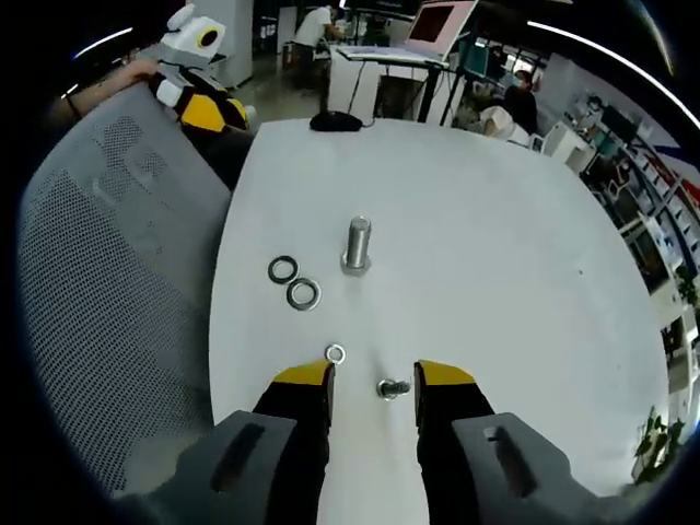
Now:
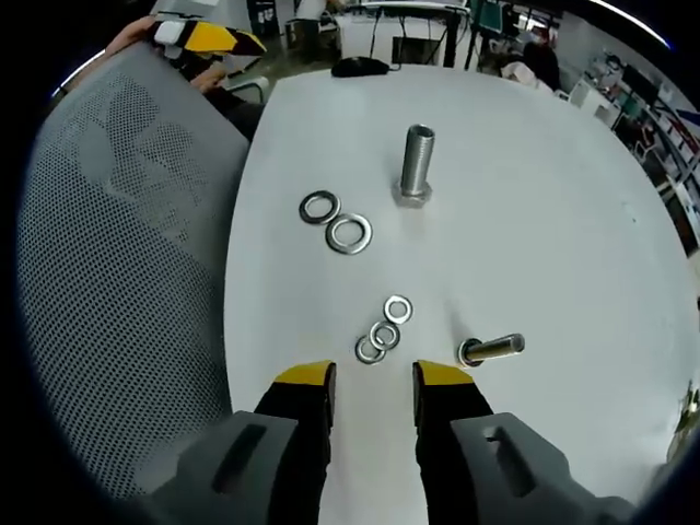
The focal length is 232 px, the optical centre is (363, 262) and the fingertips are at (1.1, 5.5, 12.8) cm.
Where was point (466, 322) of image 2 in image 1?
[387, 366]
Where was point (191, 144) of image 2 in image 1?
[181, 192]
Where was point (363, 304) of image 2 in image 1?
[311, 349]
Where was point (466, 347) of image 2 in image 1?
[383, 385]
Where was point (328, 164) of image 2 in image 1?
[294, 229]
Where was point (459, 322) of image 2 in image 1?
[382, 366]
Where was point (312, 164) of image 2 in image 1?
[283, 224]
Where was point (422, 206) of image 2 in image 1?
[363, 275]
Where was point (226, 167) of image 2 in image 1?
[210, 214]
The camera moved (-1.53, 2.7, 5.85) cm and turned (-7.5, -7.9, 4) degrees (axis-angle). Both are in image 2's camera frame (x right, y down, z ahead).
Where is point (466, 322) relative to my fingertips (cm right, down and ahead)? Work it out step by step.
Same point in image 1: (387, 366)
Lens distortion: too large to triangulate
Depth by eye ≈ 14.6 cm
Right of the camera ≈ 7.1 cm
Down from the camera ≈ 4.2 cm
Offset = (right, down, depth) − fingertips = (7.1, 4.2, 14.6) − (1.1, 5.5, 12.8) = (6.0, -1.3, 1.8) cm
Between the fingers? no
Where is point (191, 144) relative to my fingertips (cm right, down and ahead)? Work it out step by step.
Same point in image 1: (181, 192)
Lens distortion: too large to triangulate
Depth by eye ≈ 16.8 cm
Right of the camera ≈ -17.8 cm
Down from the camera ≈ -12.2 cm
Offset = (right, down, depth) − fingertips = (-17.8, -12.2, 16.8) − (1.1, 5.5, 12.8) = (-18.9, -17.7, 4.0) cm
Between the fingers? no
